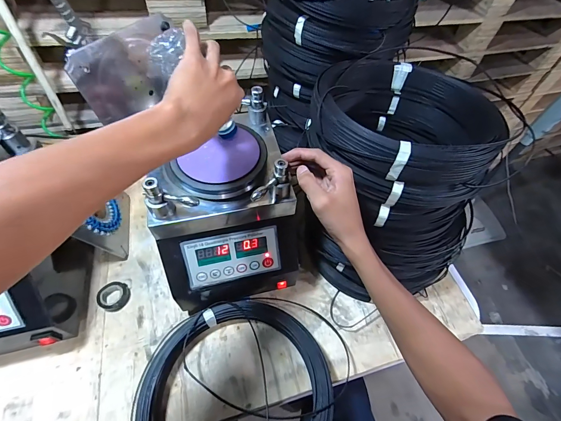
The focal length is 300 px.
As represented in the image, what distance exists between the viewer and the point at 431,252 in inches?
20.66

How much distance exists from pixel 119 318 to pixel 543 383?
1.699m

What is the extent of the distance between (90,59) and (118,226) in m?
0.367

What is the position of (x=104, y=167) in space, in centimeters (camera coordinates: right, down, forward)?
(-13.4, -3.4, 23.2)

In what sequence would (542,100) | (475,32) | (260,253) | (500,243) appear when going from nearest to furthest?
(260,253)
(475,32)
(542,100)
(500,243)

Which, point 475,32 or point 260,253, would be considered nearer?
point 260,253

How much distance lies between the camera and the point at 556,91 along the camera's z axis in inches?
52.85

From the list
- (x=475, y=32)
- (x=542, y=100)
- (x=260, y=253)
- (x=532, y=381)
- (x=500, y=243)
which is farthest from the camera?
(x=500, y=243)

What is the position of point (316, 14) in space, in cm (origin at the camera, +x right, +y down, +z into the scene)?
(6.4, -34.5, 51.2)

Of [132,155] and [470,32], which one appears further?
[470,32]

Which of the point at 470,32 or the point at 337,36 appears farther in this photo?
the point at 470,32

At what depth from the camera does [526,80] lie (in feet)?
4.234

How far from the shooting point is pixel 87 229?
22.45 inches

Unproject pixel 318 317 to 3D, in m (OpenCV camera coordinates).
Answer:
(0.076, 0.211, 0.596)

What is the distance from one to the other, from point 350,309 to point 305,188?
35.4 centimetres

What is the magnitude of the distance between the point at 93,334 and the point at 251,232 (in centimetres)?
35.6

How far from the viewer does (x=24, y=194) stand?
0.622ft

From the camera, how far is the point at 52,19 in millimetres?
729

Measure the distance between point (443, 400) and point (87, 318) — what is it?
1.959ft

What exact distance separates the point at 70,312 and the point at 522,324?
6.009ft

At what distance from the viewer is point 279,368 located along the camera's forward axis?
547 millimetres

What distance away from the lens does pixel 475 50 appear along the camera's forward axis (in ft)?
3.485

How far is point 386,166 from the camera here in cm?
39.7
